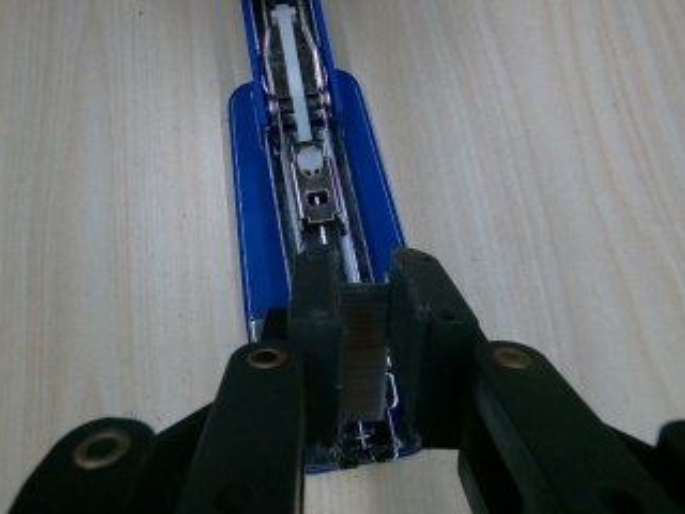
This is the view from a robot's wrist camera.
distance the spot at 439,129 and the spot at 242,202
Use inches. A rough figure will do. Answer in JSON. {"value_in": 3}
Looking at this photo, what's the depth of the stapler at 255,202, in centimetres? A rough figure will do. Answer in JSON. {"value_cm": 16}
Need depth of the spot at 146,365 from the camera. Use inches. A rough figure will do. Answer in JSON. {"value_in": 6}
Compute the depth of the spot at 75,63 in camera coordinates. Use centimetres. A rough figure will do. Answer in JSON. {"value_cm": 18}
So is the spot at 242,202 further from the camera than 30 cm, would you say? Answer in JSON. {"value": false}
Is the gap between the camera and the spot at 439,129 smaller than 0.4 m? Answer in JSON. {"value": true}
